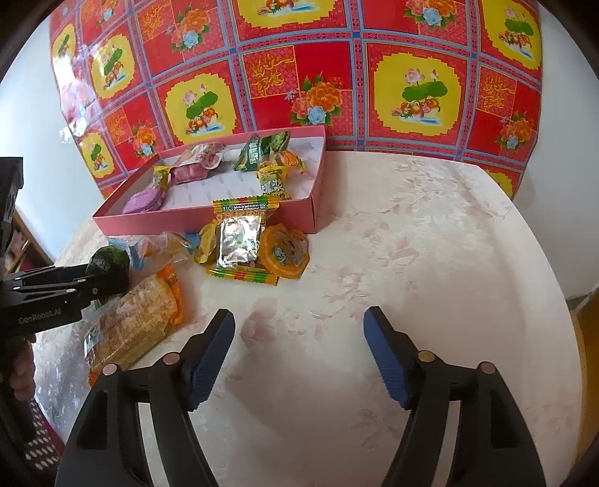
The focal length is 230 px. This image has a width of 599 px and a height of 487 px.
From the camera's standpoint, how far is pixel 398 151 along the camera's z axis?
27.3 cm

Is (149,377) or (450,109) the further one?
(450,109)

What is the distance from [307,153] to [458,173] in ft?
0.629

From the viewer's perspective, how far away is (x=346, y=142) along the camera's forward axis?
10.97 inches

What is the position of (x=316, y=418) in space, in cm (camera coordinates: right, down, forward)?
(0.9, 8.2, 9.1)

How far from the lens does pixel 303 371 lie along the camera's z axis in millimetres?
110

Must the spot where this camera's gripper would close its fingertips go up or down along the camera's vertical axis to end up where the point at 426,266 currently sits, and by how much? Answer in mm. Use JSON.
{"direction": "up", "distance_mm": 26}

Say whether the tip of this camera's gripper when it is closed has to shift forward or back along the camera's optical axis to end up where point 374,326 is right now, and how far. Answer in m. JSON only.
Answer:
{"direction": "back", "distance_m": 0.031}

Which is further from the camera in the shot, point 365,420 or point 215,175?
point 215,175

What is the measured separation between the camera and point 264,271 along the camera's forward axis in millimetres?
149

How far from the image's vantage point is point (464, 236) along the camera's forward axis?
150 millimetres

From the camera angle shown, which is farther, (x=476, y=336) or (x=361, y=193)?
(x=361, y=193)

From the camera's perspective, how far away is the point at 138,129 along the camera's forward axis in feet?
0.924

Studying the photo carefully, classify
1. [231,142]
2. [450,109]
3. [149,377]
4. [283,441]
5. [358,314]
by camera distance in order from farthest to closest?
[231,142] > [450,109] > [358,314] > [283,441] > [149,377]

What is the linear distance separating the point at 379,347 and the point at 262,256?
86 mm

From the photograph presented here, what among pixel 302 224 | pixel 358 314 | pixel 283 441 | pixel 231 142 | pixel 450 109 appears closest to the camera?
pixel 283 441

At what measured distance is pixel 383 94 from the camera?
0.713 ft

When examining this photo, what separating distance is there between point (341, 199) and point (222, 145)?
0.673ft

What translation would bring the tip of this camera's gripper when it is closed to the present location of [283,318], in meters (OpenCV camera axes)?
(-0.011, 0.003, 0.003)

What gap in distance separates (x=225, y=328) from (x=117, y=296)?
0.116 m

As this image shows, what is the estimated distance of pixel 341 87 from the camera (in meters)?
0.223

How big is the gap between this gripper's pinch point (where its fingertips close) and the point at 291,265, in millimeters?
33

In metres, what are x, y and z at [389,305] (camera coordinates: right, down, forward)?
(0.054, 0.033, 0.128)

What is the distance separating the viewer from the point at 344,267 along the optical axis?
0.153m

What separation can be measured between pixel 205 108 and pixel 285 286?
28.0 cm

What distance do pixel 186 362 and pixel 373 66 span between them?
310 mm

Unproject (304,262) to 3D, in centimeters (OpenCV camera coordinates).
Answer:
(0.3, 0.7, 15.6)
